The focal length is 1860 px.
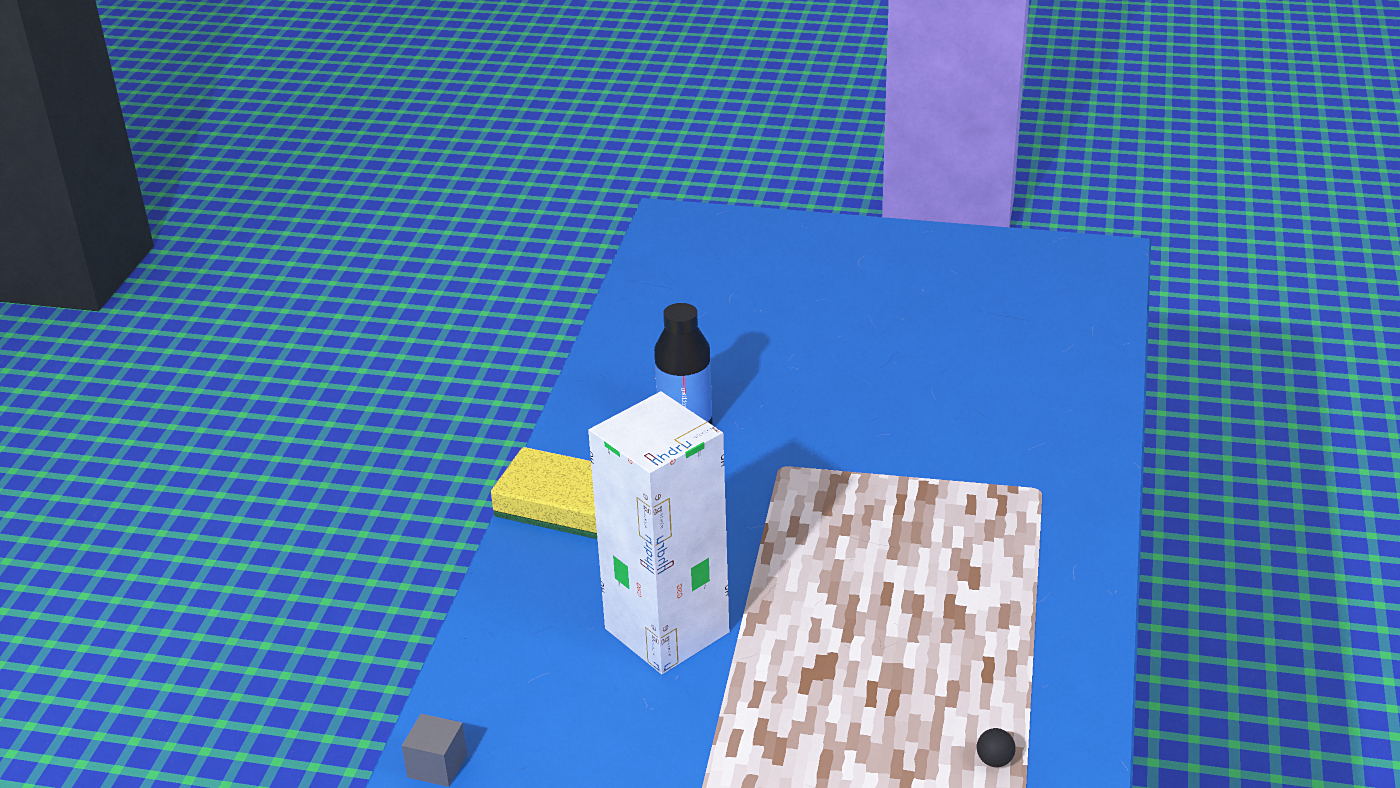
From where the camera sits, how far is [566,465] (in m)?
1.618

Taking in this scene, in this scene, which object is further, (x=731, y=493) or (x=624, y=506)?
(x=731, y=493)

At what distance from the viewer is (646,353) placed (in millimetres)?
1804

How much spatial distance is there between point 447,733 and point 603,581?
0.179m

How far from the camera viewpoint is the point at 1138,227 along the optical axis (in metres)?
3.141

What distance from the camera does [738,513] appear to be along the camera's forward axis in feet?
5.261

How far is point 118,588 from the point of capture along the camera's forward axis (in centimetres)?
248.0

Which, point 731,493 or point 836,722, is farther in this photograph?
point 731,493

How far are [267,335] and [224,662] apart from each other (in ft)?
2.445

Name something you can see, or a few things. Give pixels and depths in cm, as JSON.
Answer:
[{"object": "bottle", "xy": [684, 361], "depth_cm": 163.4}, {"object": "box", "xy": [661, 529], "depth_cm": 136.7}]

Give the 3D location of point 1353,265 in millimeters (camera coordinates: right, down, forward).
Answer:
(1061, -209, 3024)

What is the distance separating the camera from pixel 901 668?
1444 millimetres

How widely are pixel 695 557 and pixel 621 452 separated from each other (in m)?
0.114

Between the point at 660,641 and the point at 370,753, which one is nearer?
the point at 660,641

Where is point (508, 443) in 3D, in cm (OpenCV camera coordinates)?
(-27.9, 7.2, 271.0)

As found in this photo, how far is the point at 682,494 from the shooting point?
136.6cm

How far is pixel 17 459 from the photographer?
2717mm

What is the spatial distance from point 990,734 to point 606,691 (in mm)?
296
